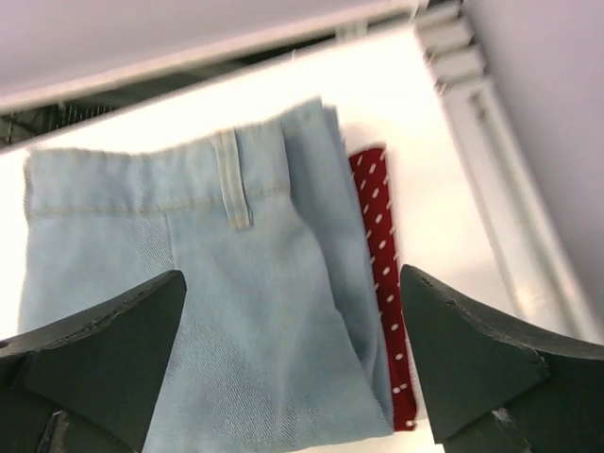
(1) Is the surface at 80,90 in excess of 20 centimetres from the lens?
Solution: yes
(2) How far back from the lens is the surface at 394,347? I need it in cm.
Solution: 22.5
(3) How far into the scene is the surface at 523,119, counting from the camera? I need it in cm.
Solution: 26.0
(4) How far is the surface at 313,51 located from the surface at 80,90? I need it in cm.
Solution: 20.8
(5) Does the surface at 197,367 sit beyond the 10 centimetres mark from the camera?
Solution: yes
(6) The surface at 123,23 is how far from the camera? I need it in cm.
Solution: 27.9
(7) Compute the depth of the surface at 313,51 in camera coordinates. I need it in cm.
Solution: 32.1
